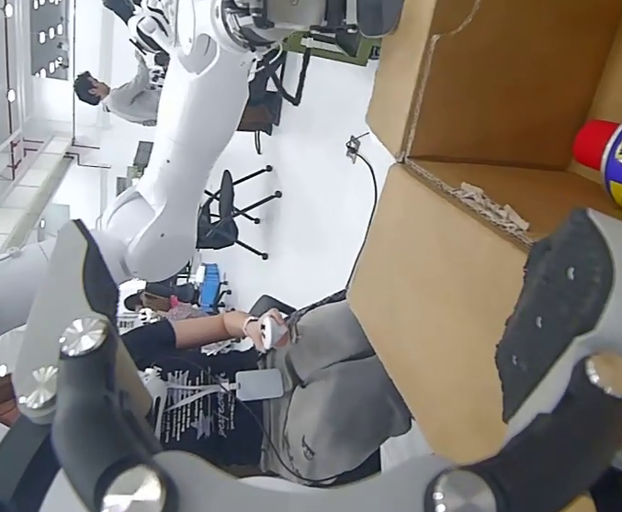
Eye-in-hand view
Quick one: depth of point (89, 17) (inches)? About 215.5 in.
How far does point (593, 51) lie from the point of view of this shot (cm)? About 29.9 cm.
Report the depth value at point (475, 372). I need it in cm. About 22.1 cm.
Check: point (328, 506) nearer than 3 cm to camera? No.
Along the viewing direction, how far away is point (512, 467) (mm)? About 65 mm.
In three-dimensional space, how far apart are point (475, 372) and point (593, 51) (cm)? About 25.8 cm.
